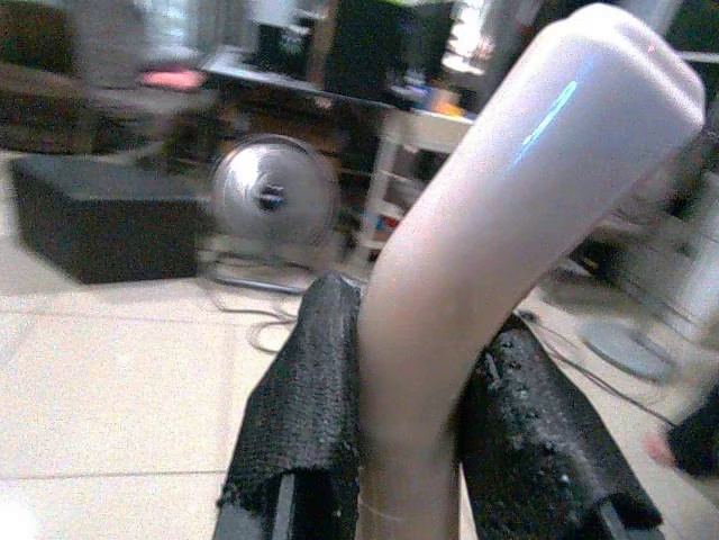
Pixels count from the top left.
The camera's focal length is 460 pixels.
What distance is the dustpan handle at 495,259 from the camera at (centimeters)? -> 6.3 cm
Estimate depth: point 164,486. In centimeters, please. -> 85.7 cm
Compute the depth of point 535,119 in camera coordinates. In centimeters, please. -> 6.2 cm
